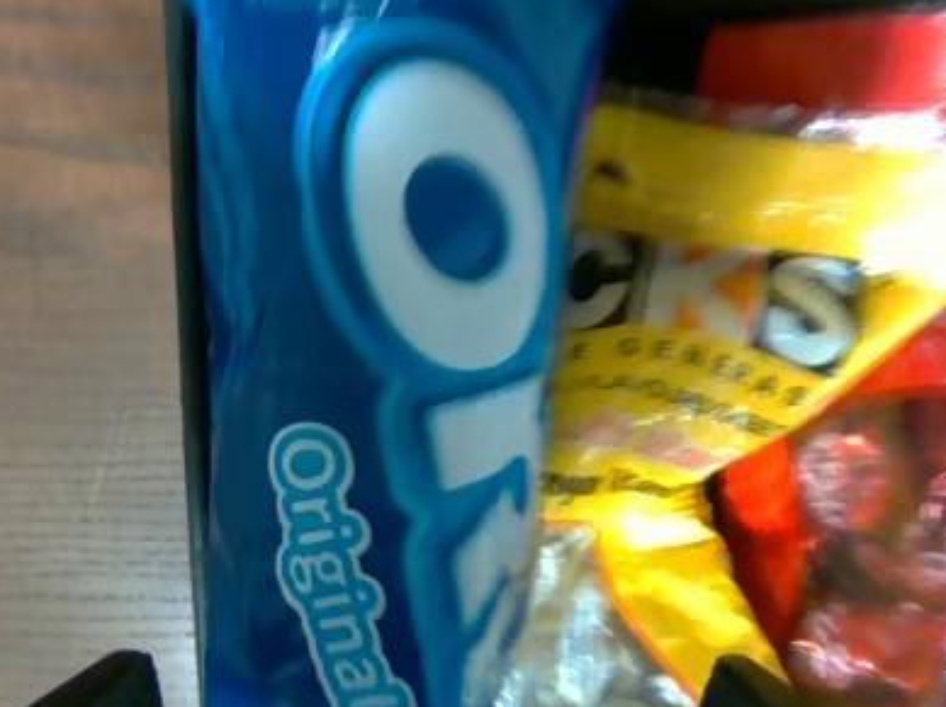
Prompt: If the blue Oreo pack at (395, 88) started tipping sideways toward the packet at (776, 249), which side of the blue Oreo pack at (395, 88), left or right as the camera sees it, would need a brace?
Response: right

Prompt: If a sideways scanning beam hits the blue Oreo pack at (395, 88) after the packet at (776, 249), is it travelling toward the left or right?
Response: left

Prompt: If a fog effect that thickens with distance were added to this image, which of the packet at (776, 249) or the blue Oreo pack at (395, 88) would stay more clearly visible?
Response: the blue Oreo pack

